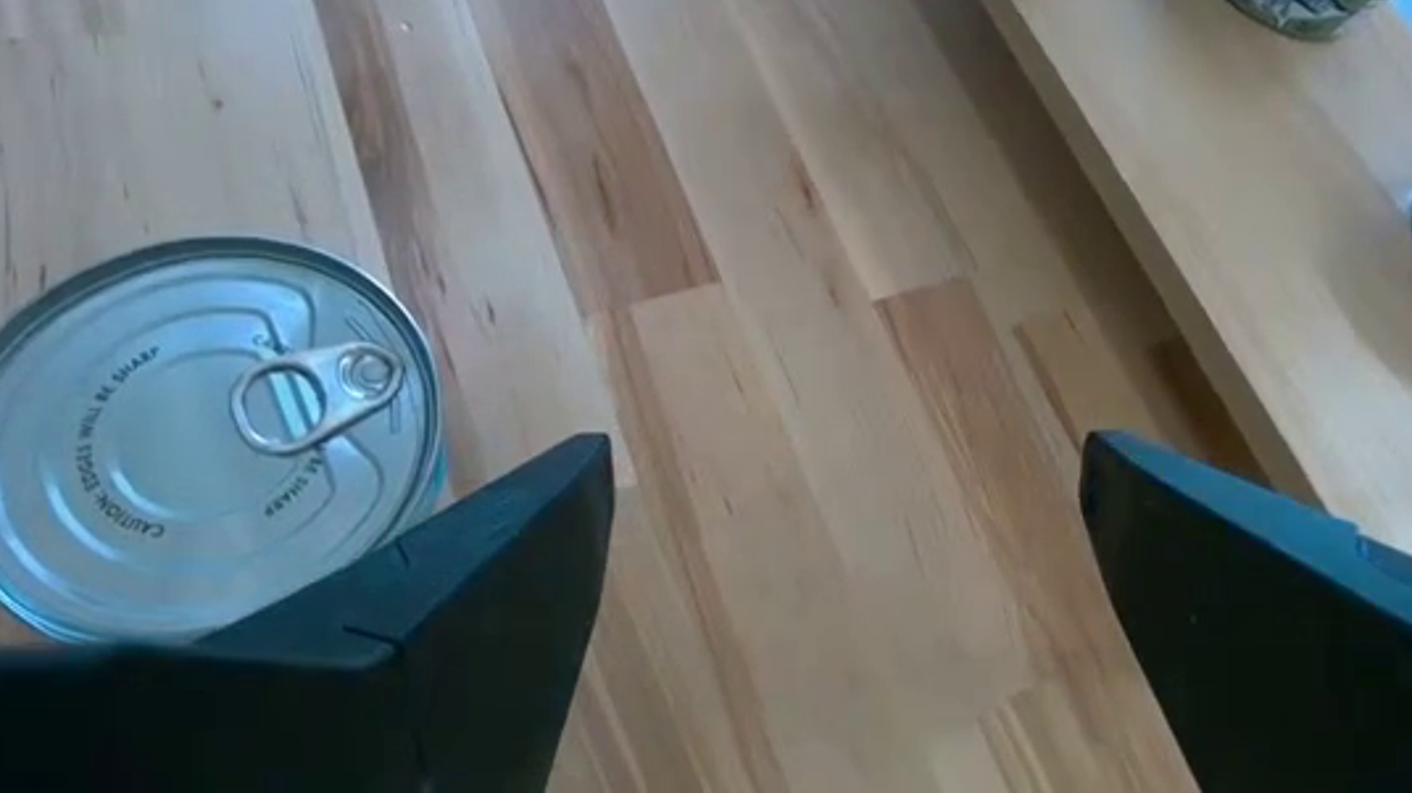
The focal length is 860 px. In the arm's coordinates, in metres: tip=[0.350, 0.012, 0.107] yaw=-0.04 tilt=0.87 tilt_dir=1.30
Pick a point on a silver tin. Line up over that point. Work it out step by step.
Silver tin: pixel (188, 438)
Going straight down, the gripper lands at: (696, 611)
Error right in the image ~ -0.109 m
Error up in the image ~ 0.023 m
Image right, in the arm's axes = (cos(yaw), sin(yaw)) = (cos(-0.04), sin(-0.04)) = (0.999, -0.040)
Image up, in the arm's axes = (-sin(yaw), cos(yaw)) = (0.040, 0.999)
Move = error right * image right + error up * image up = -0.109 * (0.999, -0.040) + 0.023 * (0.040, 0.999) = (-0.108, 0.027) m
Target = tip + move = (0.350, 0.012) + (-0.108, 0.027) = (0.242, 0.039) m
Distance to move = sqrt((-0.108)**2 + 0.027**2) = 0.111 m
Already lined up (within 0.02 m)? 0.111 >= 0.02, so no
